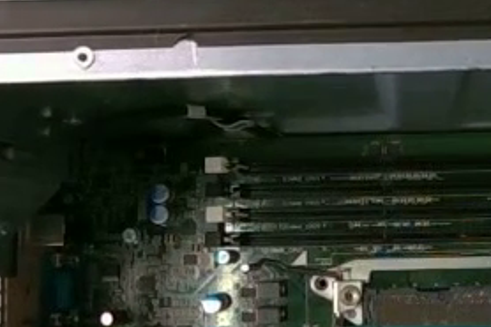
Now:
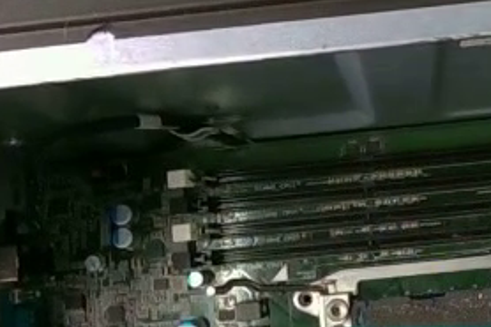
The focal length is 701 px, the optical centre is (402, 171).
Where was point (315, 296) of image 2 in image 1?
[330, 281]
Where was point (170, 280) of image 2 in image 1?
[198, 256]
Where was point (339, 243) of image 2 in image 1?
[356, 234]
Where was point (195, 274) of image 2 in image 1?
[222, 253]
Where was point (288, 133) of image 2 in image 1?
[317, 130]
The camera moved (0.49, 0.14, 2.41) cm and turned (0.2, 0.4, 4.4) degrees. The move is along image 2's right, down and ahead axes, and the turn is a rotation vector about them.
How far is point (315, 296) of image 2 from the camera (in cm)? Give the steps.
Match in image 1: (330, 281)
Lens distortion: small
With the camera's turn undone = (330, 281) rotated by (-0.2, -0.4, -4.4) degrees = (334, 289)
Parallax in x = 334 - 315 = 19 px
Pixels from centre = 334 - 402 = -68 px
Depth = (focal length * move right - pixels from centre * move ahead) / parallax = (701 * 0.49 - (-68) * 2.41) / 19 = (343.49 - (-163.88)) / 19 = 507.37 / 19 = 26.7 cm
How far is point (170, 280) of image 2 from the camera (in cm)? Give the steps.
Match in image 1: (198, 256)
Lens distortion: small
With the camera's turn undone = (198, 256) rotated by (-0.2, -0.4, -4.4) degrees = (200, 274)
Parallax in x = 200 - 170 = 30 px
Pixels from centre = 200 - 402 = -202 px
Depth = (focal length * move right - pixels from centre * move ahead) / parallax = (701 * 0.49 - (-202) * 2.41) / 30 = (343.49 - (-486.82)) / 30 = 830.31 / 30 = 27.7 cm
